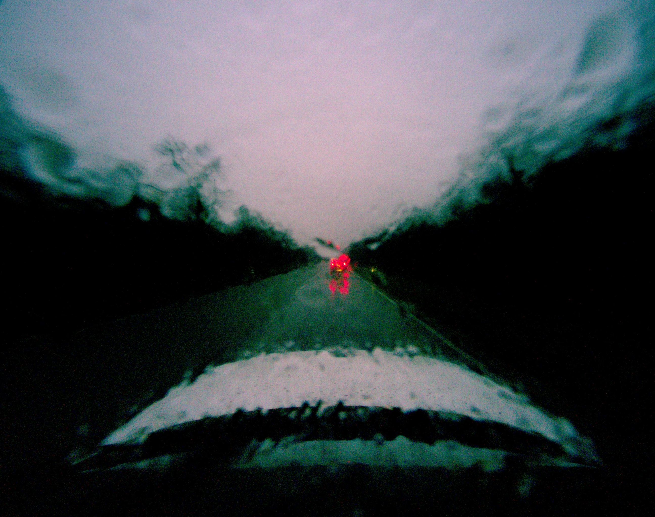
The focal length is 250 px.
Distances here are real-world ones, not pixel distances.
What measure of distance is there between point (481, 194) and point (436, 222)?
5248mm

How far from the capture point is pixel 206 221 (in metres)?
21.2

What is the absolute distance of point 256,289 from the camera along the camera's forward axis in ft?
40.5

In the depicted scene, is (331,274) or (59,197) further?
(331,274)

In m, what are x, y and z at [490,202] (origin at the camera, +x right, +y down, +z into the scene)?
(8.01, -2.74, 12.39)

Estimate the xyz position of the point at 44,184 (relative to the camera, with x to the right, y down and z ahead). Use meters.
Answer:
(-10.68, -2.67, 9.10)

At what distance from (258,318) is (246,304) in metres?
1.92

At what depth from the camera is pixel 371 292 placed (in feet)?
61.4

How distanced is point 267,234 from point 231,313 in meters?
32.1

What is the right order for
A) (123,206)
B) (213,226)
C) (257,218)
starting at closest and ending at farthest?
(123,206), (213,226), (257,218)

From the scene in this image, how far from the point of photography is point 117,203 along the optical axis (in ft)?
41.5

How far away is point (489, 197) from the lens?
12617 millimetres

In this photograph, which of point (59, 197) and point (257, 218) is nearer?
point (59, 197)

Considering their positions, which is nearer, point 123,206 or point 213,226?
point 123,206

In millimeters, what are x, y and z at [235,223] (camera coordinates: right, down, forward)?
(-11593, -3989, 29269)

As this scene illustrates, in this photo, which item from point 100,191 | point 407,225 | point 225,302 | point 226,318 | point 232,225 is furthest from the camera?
point 232,225

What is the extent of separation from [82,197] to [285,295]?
10573 mm

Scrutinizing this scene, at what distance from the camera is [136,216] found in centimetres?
1389

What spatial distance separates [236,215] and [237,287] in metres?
24.4

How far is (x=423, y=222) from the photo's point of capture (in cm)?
1940

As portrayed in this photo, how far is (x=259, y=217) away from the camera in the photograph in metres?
36.0

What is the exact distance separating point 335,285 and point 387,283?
902 centimetres

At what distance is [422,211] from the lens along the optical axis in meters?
17.8
